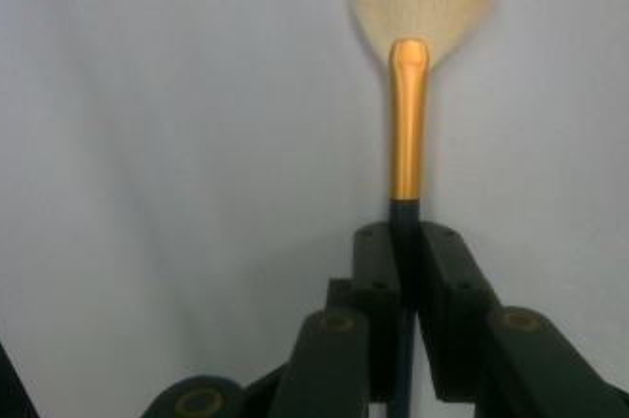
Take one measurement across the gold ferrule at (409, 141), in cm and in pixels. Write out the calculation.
Physical span: about 3.3 cm
Endpoints: (409, 40), (409, 198)
Span in the image = 198 - 40 = 158 px
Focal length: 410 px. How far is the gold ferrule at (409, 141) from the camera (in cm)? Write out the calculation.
Distance = focal length * physical span / span in the image = 410 * 3.3 / 158 = 8.6 cm
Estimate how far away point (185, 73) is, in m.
0.103
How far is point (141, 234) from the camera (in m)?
0.115
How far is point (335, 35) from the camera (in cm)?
10.1
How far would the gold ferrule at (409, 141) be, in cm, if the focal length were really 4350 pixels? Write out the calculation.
Distance = focal length * physical span / span in the image = 4350 * 3.3 / 158 = 90.9 cm
